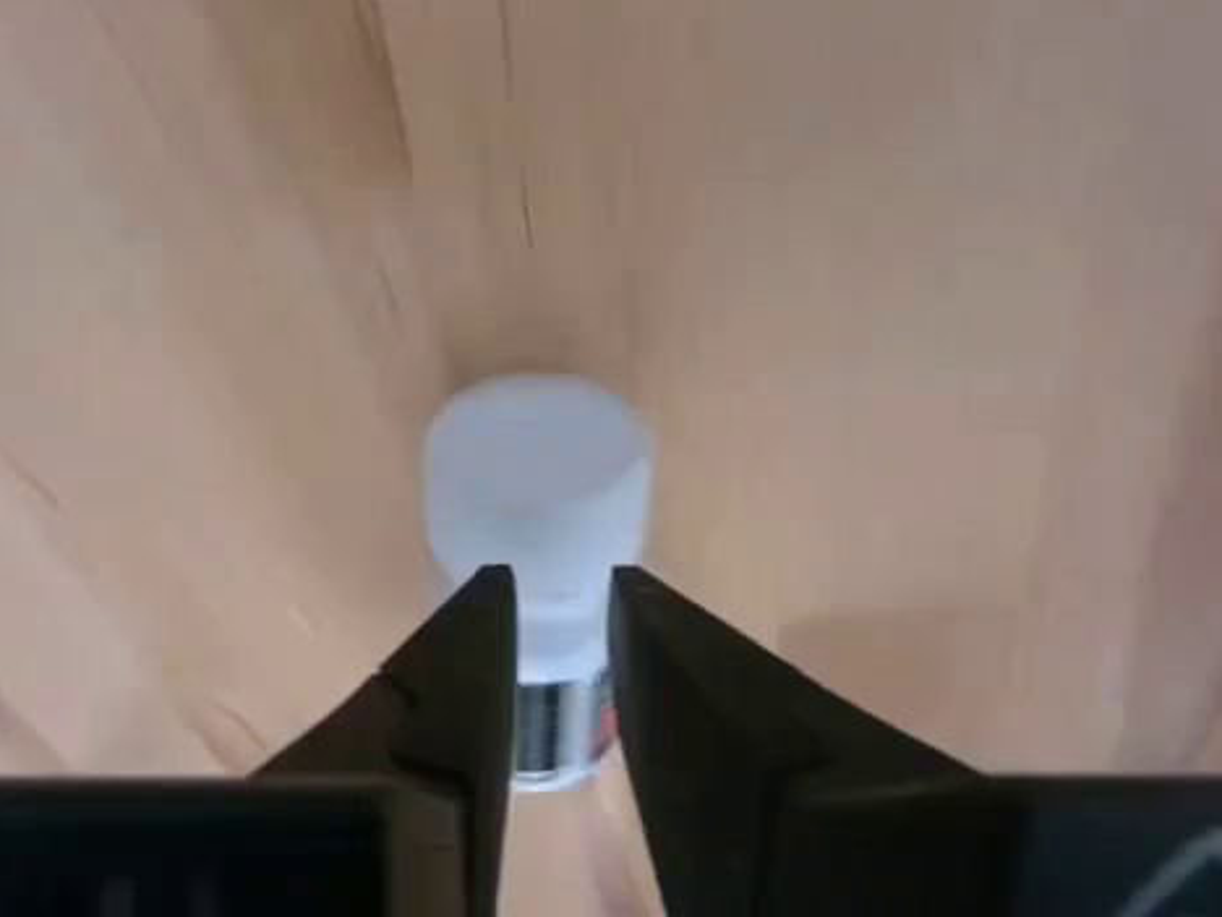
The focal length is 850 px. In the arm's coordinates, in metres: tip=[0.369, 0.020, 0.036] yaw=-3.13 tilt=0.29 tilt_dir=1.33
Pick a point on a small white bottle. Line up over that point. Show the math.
Small white bottle: pixel (539, 442)
Where the gripper would land: (568, 572)
Offset right in the image ≈ -0.005 m
Offset up in the image ≈ 0.009 m
Image right, in the arm's axes = (cos(yaw), sin(yaw)) = (cos(-3.13), sin(-3.13)) = (-1.000, -0.012)
Image up, in the arm's axes = (-sin(yaw), cos(yaw)) = (0.012, -1.000)
Move = offset right × image right + offset up × image up = -0.005 × (-1.000, -0.012) + 0.009 × (0.012, -1.000) = (0.005, -0.009) m
New position = tip + move = (0.369, 0.020) + (0.005, -0.009) = (0.374, 0.011) m
Length of the move = √(0.005² + (-0.009)²) = 0.010 m
Lined up already (within 0.02 m)? 0.010 < 0.02, so yes
